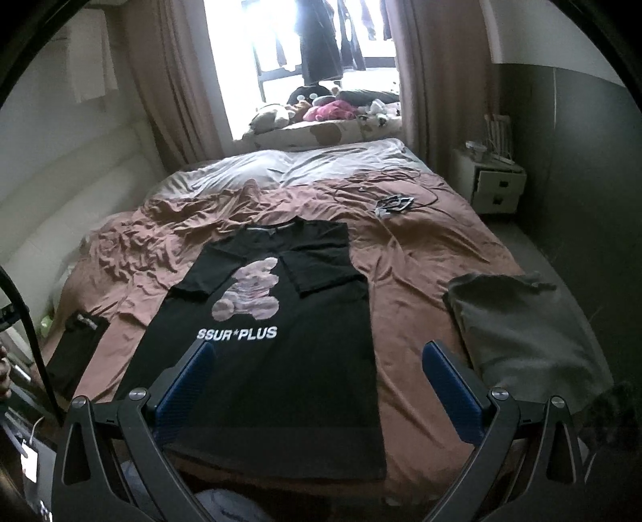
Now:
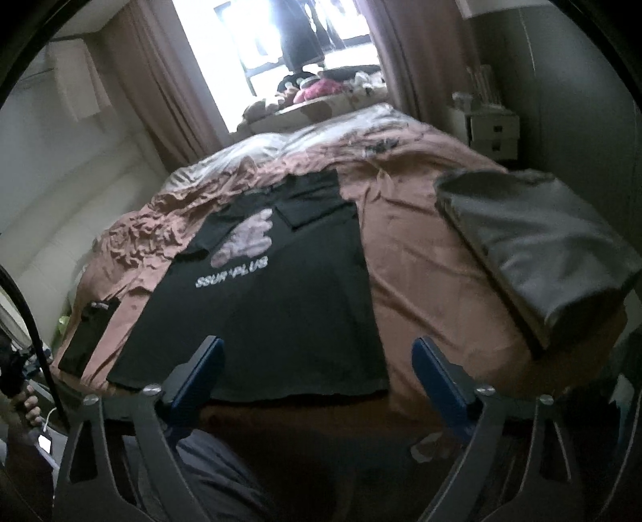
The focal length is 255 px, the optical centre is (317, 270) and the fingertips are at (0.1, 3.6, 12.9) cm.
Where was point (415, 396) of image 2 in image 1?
[405, 482]
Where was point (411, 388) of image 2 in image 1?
[403, 475]
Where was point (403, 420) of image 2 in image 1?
[395, 501]
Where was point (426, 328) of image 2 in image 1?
[420, 429]
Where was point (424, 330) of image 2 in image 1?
[419, 432]
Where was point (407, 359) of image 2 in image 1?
[402, 453]
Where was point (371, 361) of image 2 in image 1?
[373, 454]
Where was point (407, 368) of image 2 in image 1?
[401, 460]
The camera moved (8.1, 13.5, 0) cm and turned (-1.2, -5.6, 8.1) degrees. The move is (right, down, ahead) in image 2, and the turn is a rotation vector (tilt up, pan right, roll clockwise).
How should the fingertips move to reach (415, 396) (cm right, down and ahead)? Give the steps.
Match in image 1: (405, 482)
Lens distortion: too large to triangulate
Depth ≈ 23.8 cm
Right of the camera ≈ 10.8 cm
Down from the camera ≈ 13.7 cm
Offset = (right, down, depth) - fingertips = (10.8, 13.7, 23.8) - (0.1, 3.6, 12.9) = (10.7, 10.1, 10.9) cm
Between the fingers? no
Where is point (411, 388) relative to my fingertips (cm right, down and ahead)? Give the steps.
Match in image 1: (403, 475)
Lens distortion: too large to triangulate
Depth ≈ 24.6 cm
Right of the camera ≈ 10.4 cm
Down from the camera ≈ 13.1 cm
Offset = (right, down, depth) - fingertips = (10.4, 13.1, 24.6) - (0.1, 3.6, 12.9) = (10.3, 9.5, 11.7) cm
Between the fingers? no
